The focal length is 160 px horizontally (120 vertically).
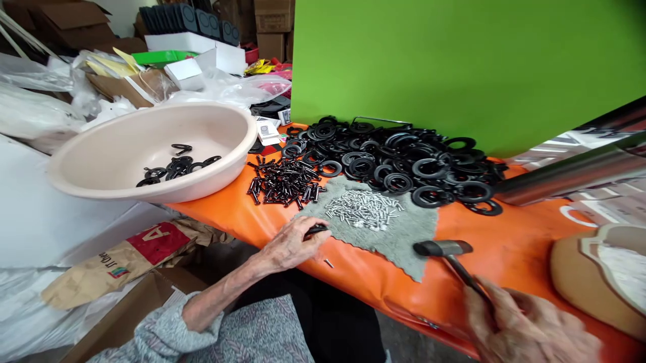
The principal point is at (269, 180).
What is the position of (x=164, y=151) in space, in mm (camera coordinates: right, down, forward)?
(-322, -120, 484)

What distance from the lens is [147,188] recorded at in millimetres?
232

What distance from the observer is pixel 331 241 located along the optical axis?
11.50 inches

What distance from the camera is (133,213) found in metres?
0.656

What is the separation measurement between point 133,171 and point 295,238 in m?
0.528

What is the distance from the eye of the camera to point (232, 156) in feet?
0.899

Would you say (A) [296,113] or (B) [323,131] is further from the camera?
(A) [296,113]

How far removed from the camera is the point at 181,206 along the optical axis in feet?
1.236

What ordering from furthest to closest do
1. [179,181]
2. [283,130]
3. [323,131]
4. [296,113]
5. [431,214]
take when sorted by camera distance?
[283,130] > [296,113] > [323,131] > [431,214] > [179,181]

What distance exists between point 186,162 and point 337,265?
471 mm

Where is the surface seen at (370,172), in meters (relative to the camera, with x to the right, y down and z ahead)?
(0.240, -0.027, 0.373)

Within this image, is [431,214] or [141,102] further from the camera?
[141,102]

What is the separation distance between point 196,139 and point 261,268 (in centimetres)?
51.1

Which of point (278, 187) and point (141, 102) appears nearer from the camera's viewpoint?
point (278, 187)

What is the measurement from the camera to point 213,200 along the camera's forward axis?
0.376m

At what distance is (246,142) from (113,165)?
0.426 m

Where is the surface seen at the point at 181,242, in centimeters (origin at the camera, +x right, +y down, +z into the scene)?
(-35.1, 32.3, 63.3)

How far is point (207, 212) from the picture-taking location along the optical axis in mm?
358

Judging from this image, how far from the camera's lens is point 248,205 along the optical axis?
1.180 feet

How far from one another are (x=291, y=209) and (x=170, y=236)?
0.578m

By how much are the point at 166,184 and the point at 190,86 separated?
1.805ft

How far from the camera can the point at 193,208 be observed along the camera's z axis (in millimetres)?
370

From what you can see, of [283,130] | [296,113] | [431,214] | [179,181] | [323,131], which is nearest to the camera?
[179,181]
